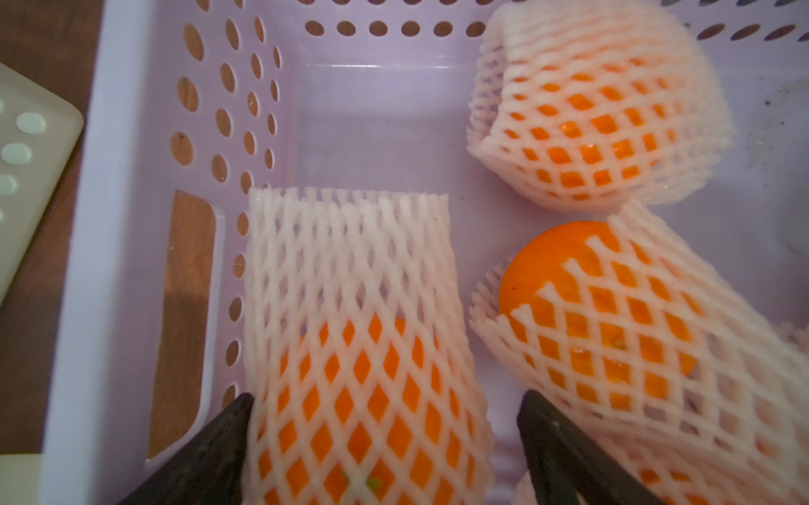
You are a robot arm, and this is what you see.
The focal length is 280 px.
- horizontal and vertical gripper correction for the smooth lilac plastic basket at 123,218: left: 6.2cm and up: 6.4cm
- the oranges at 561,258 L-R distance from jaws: right: 5.7cm
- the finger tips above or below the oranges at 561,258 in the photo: below
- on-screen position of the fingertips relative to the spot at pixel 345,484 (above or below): above
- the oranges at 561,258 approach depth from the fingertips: 2.3cm
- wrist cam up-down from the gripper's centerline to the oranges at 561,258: up: 4.2cm
